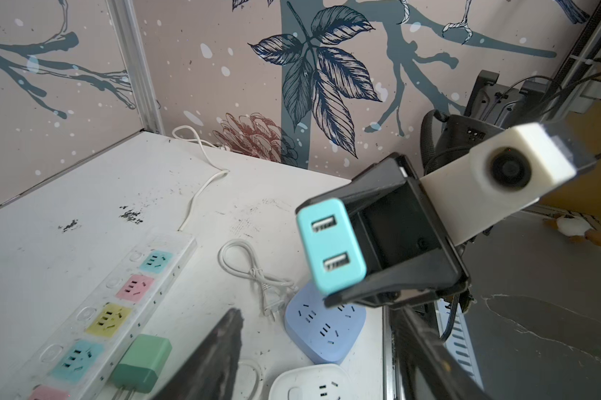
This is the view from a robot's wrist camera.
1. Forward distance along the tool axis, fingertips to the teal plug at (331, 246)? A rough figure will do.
Roughly 29 mm.
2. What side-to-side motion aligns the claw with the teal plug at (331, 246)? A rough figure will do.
Should be 7 mm right.
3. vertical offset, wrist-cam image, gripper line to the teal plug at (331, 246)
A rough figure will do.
Target offset 8 mm up.
